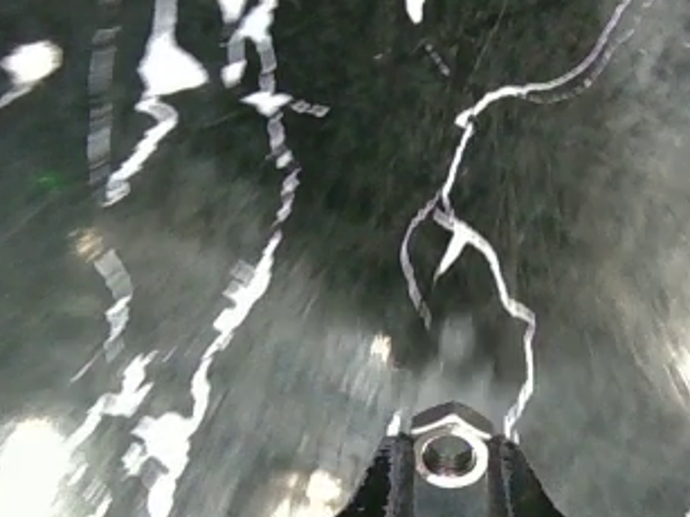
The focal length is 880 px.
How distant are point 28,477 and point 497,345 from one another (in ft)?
0.316

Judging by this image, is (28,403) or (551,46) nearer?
(551,46)

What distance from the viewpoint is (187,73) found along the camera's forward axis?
0.460 ft

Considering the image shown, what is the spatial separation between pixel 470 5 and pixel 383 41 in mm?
14

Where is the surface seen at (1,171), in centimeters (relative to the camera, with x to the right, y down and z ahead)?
(-5.4, -1.3, 15.1)

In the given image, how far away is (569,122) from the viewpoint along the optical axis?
136mm

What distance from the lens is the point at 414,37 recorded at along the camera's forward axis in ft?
0.439

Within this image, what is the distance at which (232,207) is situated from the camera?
149mm

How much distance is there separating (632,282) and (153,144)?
81 millimetres

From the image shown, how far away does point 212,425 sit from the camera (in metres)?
0.168

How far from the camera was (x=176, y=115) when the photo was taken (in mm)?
143

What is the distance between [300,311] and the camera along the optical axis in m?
0.156

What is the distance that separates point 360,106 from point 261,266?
0.107 feet

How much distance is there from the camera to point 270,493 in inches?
6.85

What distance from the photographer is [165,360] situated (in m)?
0.163

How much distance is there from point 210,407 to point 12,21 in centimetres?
7.2

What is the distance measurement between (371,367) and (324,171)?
37 mm

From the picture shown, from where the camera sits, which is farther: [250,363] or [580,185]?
[250,363]

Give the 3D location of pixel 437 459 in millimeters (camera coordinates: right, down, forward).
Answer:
(15, 33, 142)

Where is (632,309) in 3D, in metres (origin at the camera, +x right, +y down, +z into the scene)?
(0.050, 0.009, 0.148)

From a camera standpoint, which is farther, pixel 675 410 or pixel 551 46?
pixel 675 410
